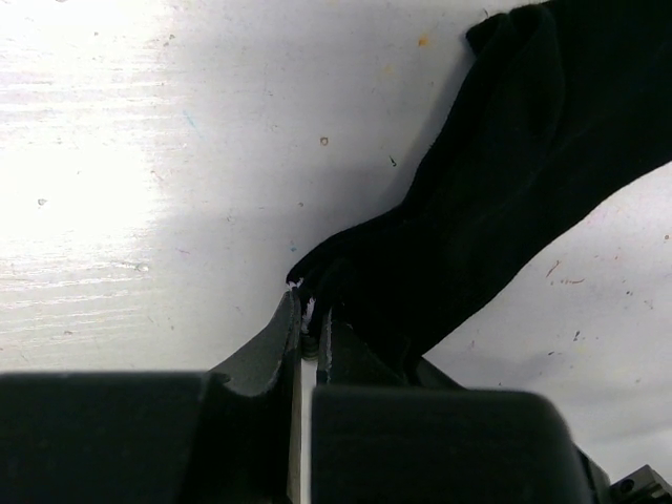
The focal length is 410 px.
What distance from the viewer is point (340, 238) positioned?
0.15 metres

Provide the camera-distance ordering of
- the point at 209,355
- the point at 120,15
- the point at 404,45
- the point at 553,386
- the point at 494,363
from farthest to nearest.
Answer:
the point at 553,386, the point at 494,363, the point at 209,355, the point at 404,45, the point at 120,15

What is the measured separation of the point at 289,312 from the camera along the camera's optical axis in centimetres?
12.1

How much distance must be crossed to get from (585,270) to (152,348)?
0.634 ft

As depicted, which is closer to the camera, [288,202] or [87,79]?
[87,79]

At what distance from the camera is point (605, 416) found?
10.16 inches

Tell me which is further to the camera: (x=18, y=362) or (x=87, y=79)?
(x=18, y=362)

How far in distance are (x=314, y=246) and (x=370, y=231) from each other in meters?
0.02

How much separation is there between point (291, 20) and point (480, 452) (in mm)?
121

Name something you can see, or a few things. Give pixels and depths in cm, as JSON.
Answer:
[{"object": "black sock", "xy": [504, 189], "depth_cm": 15.1}]

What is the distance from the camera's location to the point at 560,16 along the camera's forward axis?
131 millimetres

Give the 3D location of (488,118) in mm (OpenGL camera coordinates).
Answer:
(51, 46, -136)

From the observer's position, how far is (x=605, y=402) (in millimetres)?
250

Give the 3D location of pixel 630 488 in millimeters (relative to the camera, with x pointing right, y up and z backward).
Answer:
(104, -82, -143)

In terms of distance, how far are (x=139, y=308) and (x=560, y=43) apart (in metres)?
0.17

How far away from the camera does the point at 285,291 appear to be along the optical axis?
15.8 centimetres

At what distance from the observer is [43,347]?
0.14 metres

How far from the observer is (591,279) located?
0.20 m
